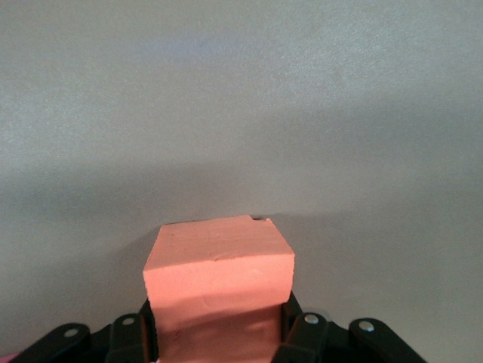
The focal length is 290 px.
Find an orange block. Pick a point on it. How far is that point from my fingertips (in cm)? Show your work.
Where the fingertips would meet: at (223, 289), depth ~ 16.4 cm
Orange block: at (219, 275), depth ~ 11.7 cm
Ahead = object depth - fingertip depth = 11.7 - 16.4 = -4.7 cm
Right of the fingertips ~ 0.1 cm
Down from the fingertips ~ -2.3 cm
Straight-line distance = sqrt(ahead**2 + right**2 + down**2) = sqrt((-4.7)**2 + 0.1**2 + (-2.3)**2) = 5.2 cm
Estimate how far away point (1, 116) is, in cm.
15.1
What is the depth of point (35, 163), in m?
0.156
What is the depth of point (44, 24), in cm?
14.6
